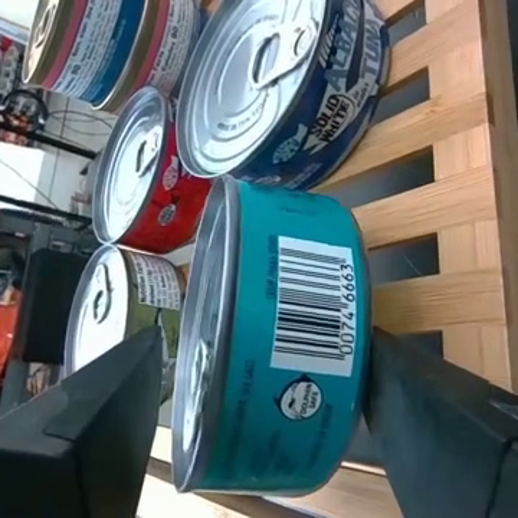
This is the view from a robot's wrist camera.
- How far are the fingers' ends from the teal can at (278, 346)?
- 1.6 centimetres.
